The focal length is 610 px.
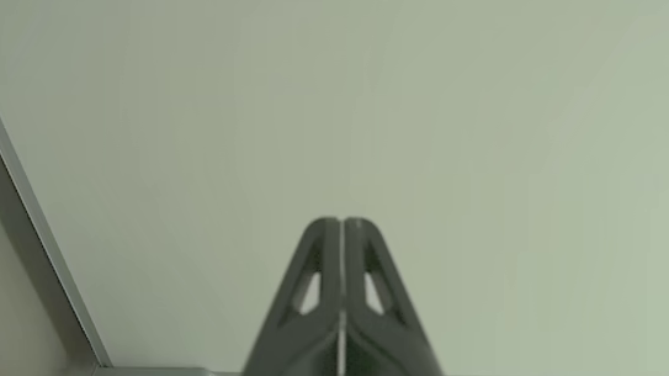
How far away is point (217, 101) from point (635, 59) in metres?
0.41

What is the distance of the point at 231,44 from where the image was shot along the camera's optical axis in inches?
23.09

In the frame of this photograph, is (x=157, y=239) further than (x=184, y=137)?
Yes

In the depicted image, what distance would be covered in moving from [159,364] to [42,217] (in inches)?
11.28

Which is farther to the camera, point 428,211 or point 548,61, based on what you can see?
point 428,211

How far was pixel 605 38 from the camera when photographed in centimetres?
55.1

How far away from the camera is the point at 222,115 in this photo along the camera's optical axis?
0.63 m

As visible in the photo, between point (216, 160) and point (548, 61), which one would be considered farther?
point (216, 160)

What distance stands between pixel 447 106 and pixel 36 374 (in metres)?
0.67

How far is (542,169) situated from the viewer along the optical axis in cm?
63.9

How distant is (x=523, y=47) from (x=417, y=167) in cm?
16.3

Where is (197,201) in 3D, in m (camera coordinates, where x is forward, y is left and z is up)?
(0.698, 0.159, -0.016)

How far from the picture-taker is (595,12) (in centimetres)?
54.0

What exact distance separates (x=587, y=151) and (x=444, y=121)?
151 mm

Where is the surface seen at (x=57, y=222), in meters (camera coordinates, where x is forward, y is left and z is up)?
(0.731, 0.342, -0.042)

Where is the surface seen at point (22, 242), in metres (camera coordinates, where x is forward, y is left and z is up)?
(0.806, 0.426, -0.074)

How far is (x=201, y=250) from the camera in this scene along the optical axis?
0.74m

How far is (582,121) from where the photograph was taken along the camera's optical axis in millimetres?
602

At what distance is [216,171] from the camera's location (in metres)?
0.67

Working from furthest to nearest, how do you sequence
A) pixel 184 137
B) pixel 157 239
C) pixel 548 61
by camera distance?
pixel 157 239 > pixel 184 137 > pixel 548 61

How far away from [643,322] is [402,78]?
456 millimetres

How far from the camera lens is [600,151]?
0.62 metres

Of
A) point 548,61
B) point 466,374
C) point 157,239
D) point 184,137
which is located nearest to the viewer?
point 548,61
